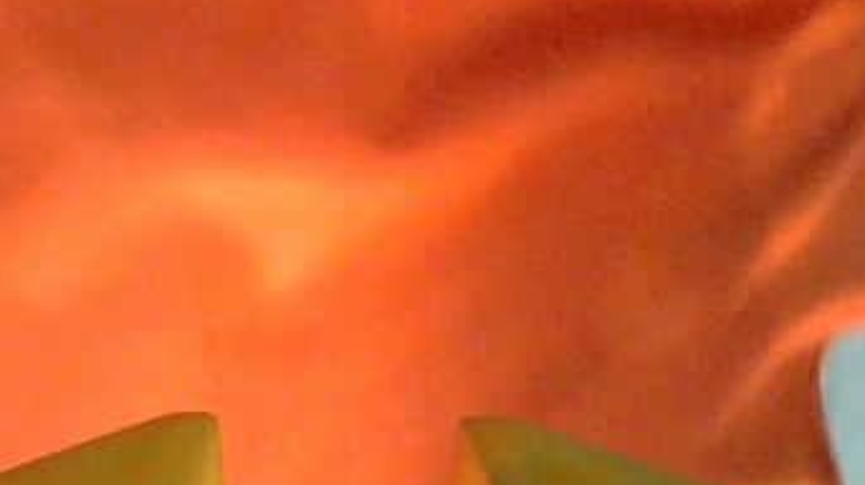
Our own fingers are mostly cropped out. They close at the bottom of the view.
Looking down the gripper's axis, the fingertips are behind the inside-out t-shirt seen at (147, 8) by 0.08 m.
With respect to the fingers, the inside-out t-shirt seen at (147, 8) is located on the left.
